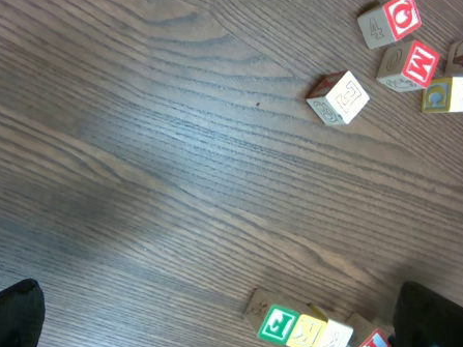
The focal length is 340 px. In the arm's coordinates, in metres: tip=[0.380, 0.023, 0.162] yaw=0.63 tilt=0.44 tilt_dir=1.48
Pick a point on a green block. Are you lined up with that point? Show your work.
Green block: pixel (281, 318)
Going straight down, the gripper lands at: (146, 197)
Gap right in the picture ≈ 0.103 m
Gap up in the picture ≈ -0.098 m
Picture right, in the arm's axes = (cos(yaw), sin(yaw)) = (cos(0.63), sin(0.63)) = (0.808, 0.589)
Picture up, in the arm's axes = (-sin(yaw), cos(yaw)) = (-0.589, 0.808)
Move = gap right · picture right + gap up · picture up = 0.103 · (0.808, 0.589) + (-0.098) · (-0.589, 0.808) = (0.141, -0.019) m
Goal = tip + move = (0.380, 0.023) + (0.141, -0.019) = (0.521, 0.004) m
Distance to move = √(0.141² + (-0.019)²) = 0.142 m
Lined up (within 0.02 m)? 0.142 ≥ 0.02, so no
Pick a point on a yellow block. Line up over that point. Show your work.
Yellow block: pixel (304, 340)
Going straight down, the gripper lands at: (146, 197)
Gap right in the picture ≈ 0.125 m
Gap up in the picture ≈ -0.122 m
Picture right, in the arm's axes = (cos(yaw), sin(yaw)) = (cos(0.63), sin(0.63)) = (0.808, 0.589)
Picture up, in the arm's axes = (-sin(yaw), cos(yaw)) = (-0.589, 0.808)
Move = gap right · picture right + gap up · picture up = 0.125 · (0.808, 0.589) + (-0.122) · (-0.589, 0.808) = (0.173, -0.025) m
Goal = tip + move = (0.380, 0.023) + (0.173, -0.025) = (0.553, -0.002) m
Distance to move = √(0.173² + (-0.025)²) = 0.175 m
Already lined up (within 0.02 m)? 0.175 ≥ 0.02, so no
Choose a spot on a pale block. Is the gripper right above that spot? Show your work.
Pale block: pixel (339, 97)
Going straight down, the gripper lands at: (146, 197)
Gap right in the picture ≈ 0.143 m
Gap up in the picture ≈ 0.078 m
Picture right, in the arm's axes = (cos(yaw), sin(yaw)) = (cos(0.63), sin(0.63)) = (0.808, 0.589)
Picture up, in the arm's axes = (-sin(yaw), cos(yaw)) = (-0.589, 0.808)
Move = gap right · picture right + gap up · picture up = 0.143 · (0.808, 0.589) + 0.078 · (-0.589, 0.808) = (0.070, 0.147) m
Goal = tip + move = (0.380, 0.023) + (0.070, 0.147) = (0.450, 0.170) m
Distance to move = √(0.070² + 0.147²) = 0.163 m
Lined up (within 0.02 m)? 0.163 ≥ 0.02, so no
